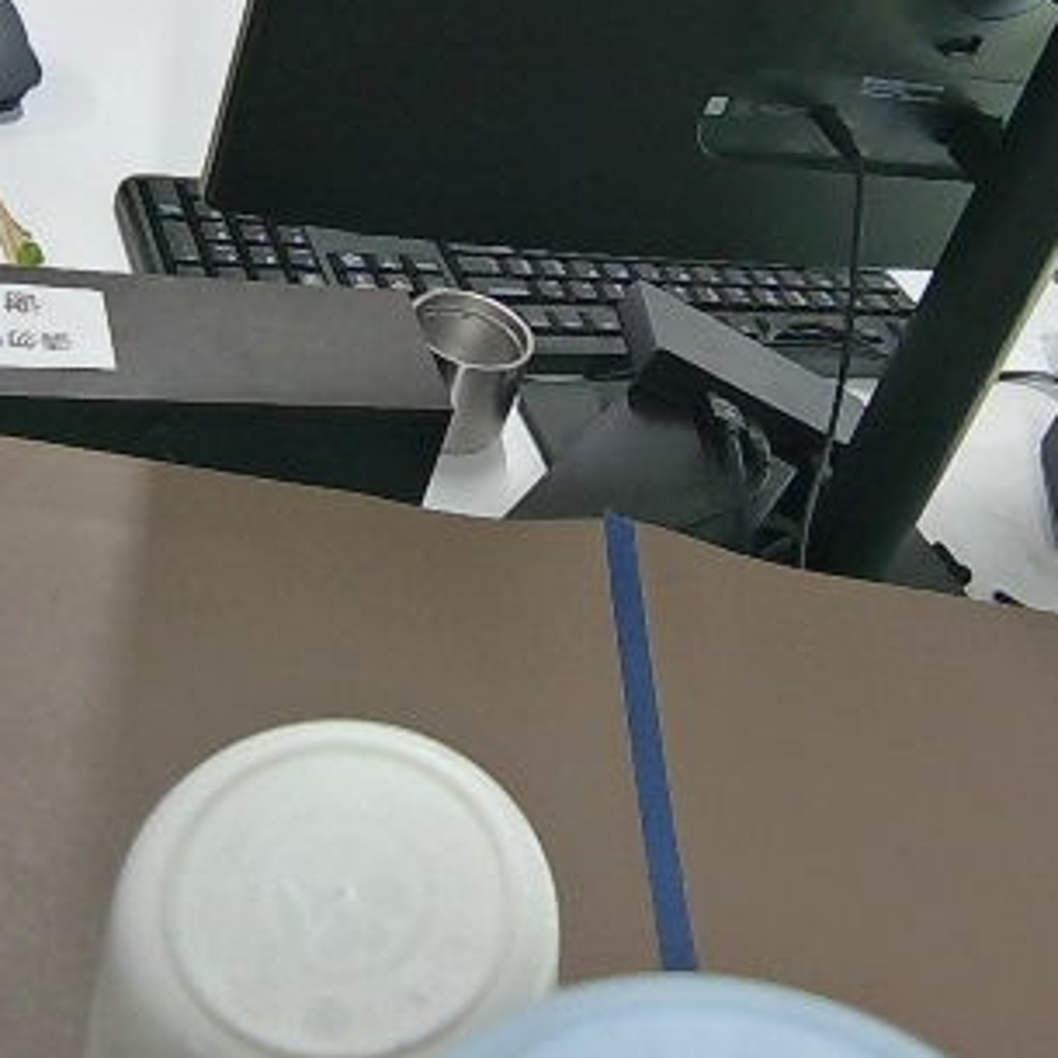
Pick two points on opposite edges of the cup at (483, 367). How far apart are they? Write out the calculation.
Real span ≈ 6.6 cm
Edges: (467, 294), (498, 436)
Span in the image = √((498 - 467)² + (436 - 294)²) = 145 px
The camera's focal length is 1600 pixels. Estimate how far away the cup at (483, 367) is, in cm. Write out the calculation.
Depth = focal length · real span / span in the image = 1600 · 6.6 / 145 = 72.8 cm
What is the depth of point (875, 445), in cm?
62.0
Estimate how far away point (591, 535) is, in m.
0.524
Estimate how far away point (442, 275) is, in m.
0.788
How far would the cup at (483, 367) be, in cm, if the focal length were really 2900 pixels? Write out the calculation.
Depth = focal length · real span / span in the image = 2900 · 6.6 / 145 = 132.0 cm
